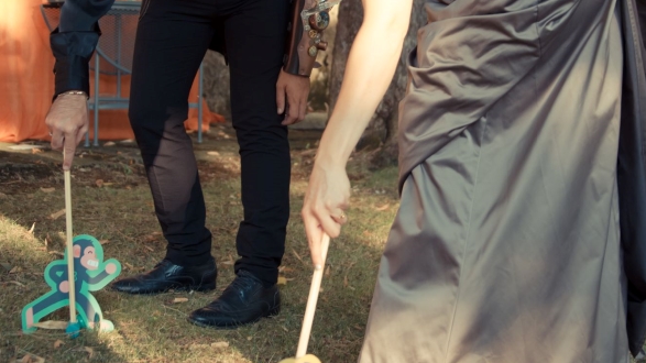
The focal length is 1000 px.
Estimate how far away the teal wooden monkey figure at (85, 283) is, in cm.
246.5
